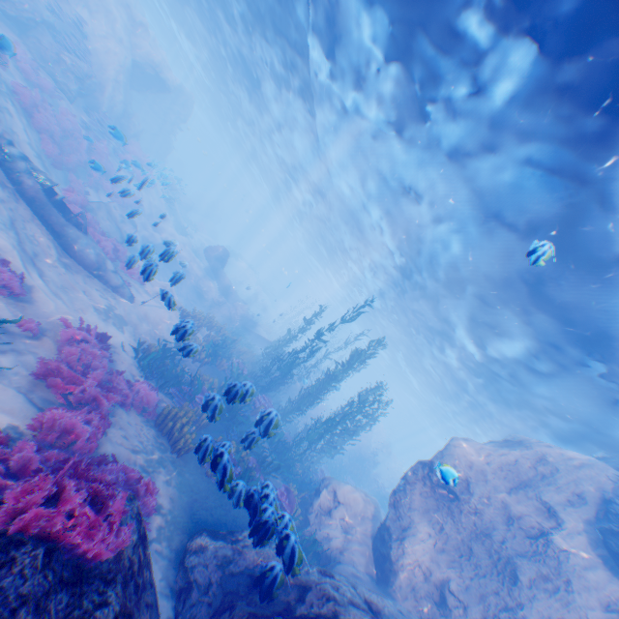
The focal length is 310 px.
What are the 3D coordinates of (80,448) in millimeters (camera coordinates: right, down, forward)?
(-4097, 2486, 5543)

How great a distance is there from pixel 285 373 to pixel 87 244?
972 centimetres

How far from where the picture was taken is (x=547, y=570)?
27.9 ft

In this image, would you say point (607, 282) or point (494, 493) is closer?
point (607, 282)

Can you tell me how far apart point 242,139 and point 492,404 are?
40855 mm

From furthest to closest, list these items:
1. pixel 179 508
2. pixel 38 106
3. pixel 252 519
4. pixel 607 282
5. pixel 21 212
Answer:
pixel 38 106, pixel 21 212, pixel 607 282, pixel 179 508, pixel 252 519

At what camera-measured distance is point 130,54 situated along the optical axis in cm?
2300

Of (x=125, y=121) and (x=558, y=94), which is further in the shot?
(x=125, y=121)

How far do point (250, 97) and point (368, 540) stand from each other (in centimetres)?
3052

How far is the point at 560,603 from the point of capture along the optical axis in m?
7.95

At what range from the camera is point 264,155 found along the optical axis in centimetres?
3516

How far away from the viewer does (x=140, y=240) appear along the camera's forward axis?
2297 cm

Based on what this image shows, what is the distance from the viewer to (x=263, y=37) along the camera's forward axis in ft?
55.9

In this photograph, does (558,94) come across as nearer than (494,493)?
Yes

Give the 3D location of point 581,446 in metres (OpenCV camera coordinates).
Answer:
(13.65, 6.86, 15.52)

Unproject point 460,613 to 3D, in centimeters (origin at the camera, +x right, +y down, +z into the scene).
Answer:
(403, 809, 823)

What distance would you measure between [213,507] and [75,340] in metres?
5.43

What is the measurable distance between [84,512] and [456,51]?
12.0m

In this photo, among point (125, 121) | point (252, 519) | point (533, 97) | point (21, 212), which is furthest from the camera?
point (125, 121)

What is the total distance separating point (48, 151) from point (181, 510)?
15.7 metres

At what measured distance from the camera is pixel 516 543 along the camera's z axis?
918 centimetres

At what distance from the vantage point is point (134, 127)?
997 inches

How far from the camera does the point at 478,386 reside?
75.2 feet
